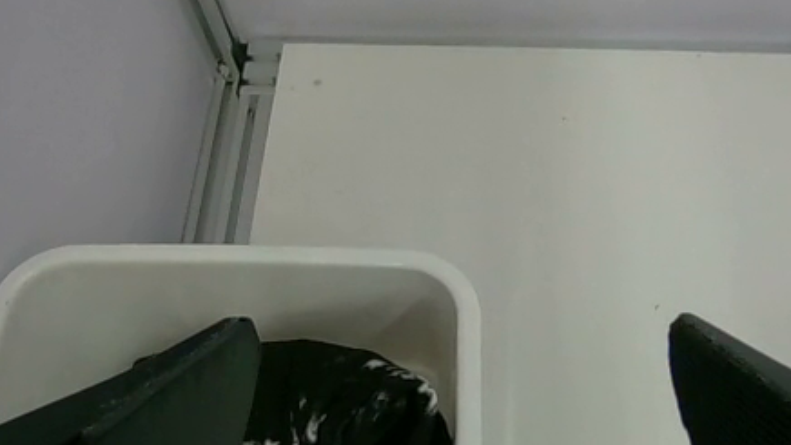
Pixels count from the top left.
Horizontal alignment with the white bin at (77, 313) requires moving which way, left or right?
Left.
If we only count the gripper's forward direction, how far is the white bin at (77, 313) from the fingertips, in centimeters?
16.1 centimeters.
